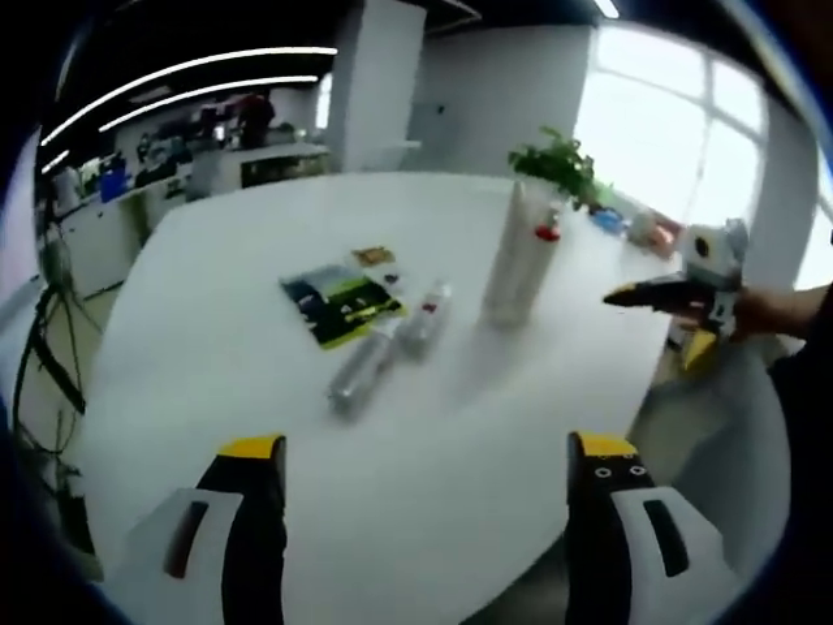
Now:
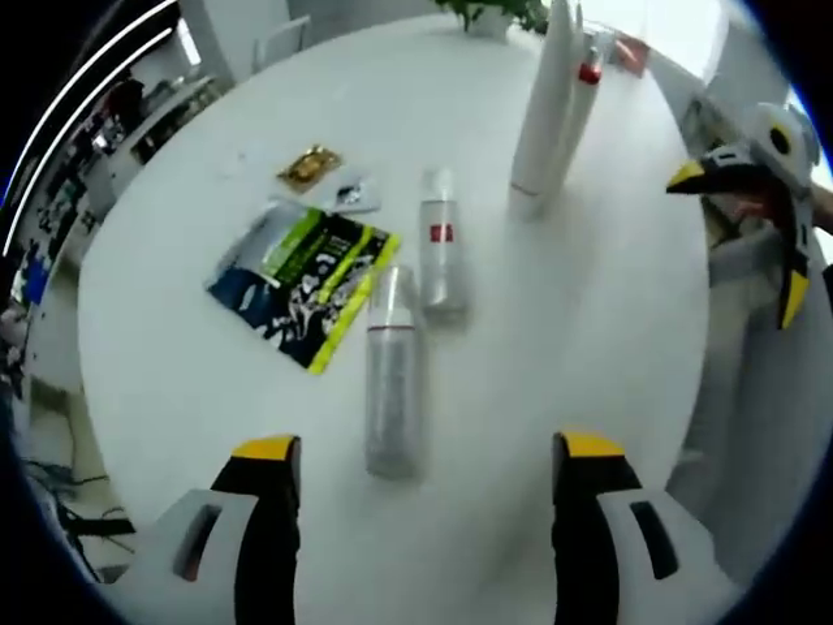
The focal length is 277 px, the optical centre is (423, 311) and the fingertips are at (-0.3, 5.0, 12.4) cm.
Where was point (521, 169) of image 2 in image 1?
[489, 289]
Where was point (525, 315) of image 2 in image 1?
[462, 371]
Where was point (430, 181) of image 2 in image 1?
[439, 285]
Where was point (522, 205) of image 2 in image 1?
[487, 312]
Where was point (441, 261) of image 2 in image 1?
[423, 319]
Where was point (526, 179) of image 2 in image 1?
[490, 295]
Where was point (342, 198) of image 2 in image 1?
[387, 280]
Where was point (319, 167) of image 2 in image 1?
[381, 257]
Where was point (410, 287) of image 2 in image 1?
[400, 330]
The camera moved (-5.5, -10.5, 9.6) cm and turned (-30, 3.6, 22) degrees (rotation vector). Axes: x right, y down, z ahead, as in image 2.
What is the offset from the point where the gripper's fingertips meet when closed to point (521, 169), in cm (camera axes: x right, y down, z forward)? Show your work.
In image 1: (489, 289)
Lens distortion: too large to triangulate
Depth ≈ 16.8 cm
Right of the camera ≈ 6.9 cm
Down from the camera ≈ -9.9 cm
Offset = (right, down, depth) − fingertips = (6.9, -9.9, 16.8) − (-0.3, 5.0, 12.4) = (7.2, -14.9, 4.4) cm
Would the fingertips close on that exact spot? no
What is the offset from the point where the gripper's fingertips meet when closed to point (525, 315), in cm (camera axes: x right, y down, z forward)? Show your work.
In image 1: (462, 371)
Lens distortion: small
Without the rotation = (462, 371) rotated by (30, -3.6, -22) degrees = (437, 209)
Shift in y = 209 − 315 = -106 px
Pixels from centre = 209 − 311 = -102 px
Depth = (focal length × move down − pixels from centre × move ahead) / shift = (277 × (-10.5) − (-102) × 9.6) / (-106) = (-2908.5 − (-979.2)) / (-106) = -1929.3 / (-106) = 18.2 cm
Right of the camera ≈ 7.0 cm
Down from the camera ≈ 0.3 cm
Offset = (right, down, depth) − fingertips = (7.0, 0.3, 18.2) − (-0.3, 5.0, 12.4) = (7.3, -4.7, 5.8) cm
Would the fingertips close on that exact spot? no
